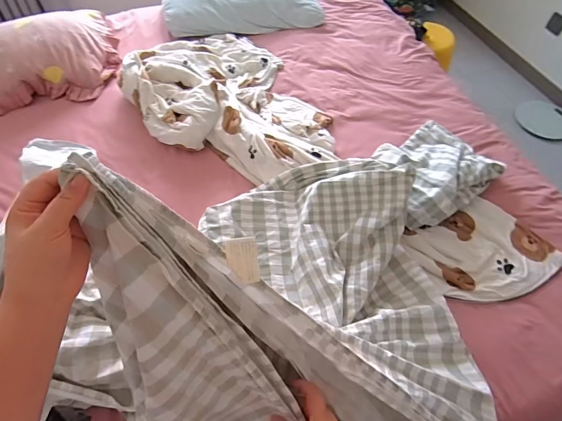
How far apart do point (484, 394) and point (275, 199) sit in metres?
0.58

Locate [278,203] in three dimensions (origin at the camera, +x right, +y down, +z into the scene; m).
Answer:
(-0.009, -0.021, 0.986)

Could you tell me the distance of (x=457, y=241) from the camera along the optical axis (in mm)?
996

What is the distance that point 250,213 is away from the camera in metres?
0.94

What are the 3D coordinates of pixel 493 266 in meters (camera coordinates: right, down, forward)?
(0.513, 0.131, 0.977)

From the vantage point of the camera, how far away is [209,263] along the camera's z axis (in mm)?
442

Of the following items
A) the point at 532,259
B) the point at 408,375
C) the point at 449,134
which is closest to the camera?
the point at 408,375

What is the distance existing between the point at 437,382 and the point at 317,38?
4.249 feet

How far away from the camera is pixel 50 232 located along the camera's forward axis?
311 mm

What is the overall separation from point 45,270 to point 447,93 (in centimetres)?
141.2

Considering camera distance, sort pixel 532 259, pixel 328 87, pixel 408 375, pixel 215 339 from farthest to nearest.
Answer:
1. pixel 328 87
2. pixel 532 259
3. pixel 408 375
4. pixel 215 339

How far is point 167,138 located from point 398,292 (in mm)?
762

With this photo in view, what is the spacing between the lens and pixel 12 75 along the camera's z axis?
1.17 metres

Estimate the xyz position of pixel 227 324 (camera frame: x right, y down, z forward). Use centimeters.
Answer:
(-6.4, 13.2, 45.6)

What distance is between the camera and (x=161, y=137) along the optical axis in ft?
3.69

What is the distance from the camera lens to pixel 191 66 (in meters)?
1.24

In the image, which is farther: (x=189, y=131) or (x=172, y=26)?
(x=172, y=26)

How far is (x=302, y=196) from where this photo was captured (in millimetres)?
983

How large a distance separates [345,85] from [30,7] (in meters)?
1.80

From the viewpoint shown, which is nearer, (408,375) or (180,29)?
(408,375)

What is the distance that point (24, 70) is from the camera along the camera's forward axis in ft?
3.89

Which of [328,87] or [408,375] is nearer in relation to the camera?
[408,375]

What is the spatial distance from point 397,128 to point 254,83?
20.57 inches
